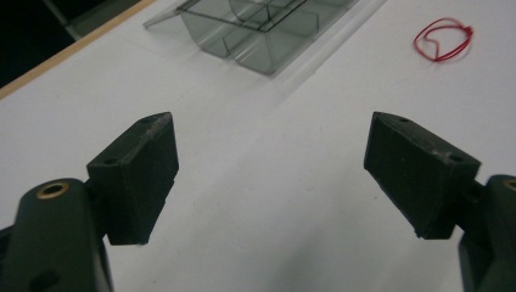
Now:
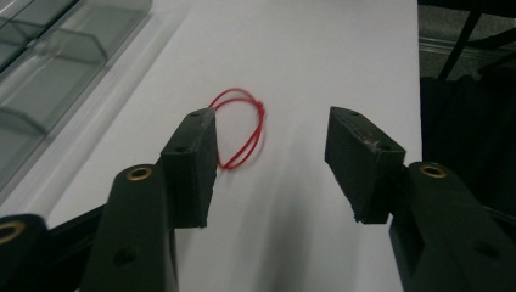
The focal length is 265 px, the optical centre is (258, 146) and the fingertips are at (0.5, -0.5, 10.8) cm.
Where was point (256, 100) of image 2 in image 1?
[464, 26]
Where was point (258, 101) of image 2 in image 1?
[468, 26]
